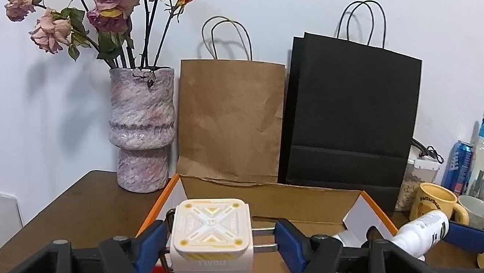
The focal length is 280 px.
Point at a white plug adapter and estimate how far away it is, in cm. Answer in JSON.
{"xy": [211, 245], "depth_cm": 12.6}
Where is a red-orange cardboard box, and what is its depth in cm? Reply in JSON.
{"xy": [363, 206], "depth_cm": 41.8}
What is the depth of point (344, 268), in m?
0.09
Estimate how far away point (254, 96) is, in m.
0.51
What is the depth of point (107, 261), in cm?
8.0
